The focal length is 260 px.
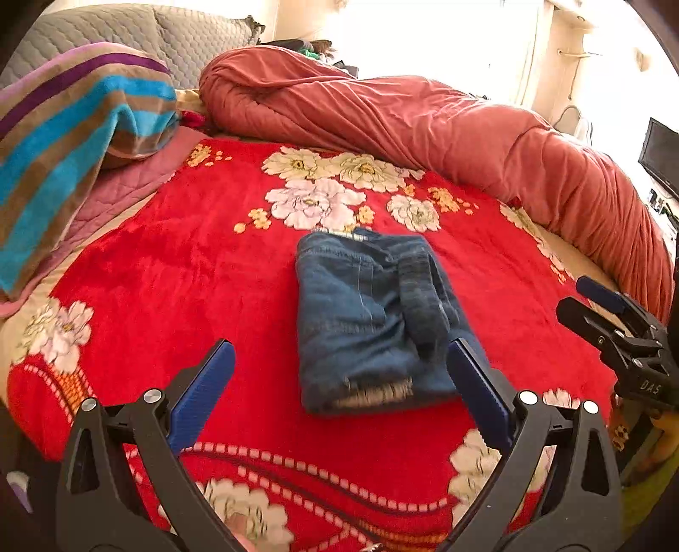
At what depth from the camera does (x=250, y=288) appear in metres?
0.28

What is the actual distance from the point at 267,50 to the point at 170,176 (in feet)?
1.57

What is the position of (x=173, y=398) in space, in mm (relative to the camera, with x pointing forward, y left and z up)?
(65, 54, -42)

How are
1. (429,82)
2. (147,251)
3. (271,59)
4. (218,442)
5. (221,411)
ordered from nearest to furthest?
(218,442) < (221,411) < (147,251) < (271,59) < (429,82)

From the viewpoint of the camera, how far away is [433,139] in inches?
21.51

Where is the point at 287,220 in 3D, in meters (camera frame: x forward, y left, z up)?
(0.372, 0.075, 0.074)

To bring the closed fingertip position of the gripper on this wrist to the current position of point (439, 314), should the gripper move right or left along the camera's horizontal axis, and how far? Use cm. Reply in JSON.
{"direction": "right", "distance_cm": 8.6}

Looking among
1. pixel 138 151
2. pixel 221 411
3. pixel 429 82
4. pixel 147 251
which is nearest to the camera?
pixel 221 411

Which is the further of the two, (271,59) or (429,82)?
(429,82)

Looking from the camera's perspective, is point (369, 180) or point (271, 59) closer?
point (369, 180)

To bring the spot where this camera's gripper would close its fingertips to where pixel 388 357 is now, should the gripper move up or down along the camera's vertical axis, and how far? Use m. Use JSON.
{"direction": "down", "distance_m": 0.029}

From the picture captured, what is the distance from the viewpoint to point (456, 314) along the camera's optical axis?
10.36 inches

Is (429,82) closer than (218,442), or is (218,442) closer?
(218,442)

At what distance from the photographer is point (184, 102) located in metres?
0.63

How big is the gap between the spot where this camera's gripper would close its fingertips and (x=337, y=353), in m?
0.06

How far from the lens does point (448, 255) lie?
1.256ft

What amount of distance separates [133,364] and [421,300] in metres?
0.27

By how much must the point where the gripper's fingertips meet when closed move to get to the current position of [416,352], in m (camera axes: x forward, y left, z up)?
(0.073, -0.065, -0.033)

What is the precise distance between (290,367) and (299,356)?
0.03m

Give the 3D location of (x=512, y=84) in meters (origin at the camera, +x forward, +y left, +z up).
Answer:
(1.863, -1.933, 2.078)

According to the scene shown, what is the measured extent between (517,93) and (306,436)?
3.40 m

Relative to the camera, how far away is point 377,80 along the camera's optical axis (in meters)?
0.61

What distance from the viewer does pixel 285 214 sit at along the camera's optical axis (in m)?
0.38

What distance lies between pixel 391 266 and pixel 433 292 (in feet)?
0.19

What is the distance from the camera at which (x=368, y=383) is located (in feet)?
0.56

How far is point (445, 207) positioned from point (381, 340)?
39.1cm

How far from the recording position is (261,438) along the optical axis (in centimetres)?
16.3
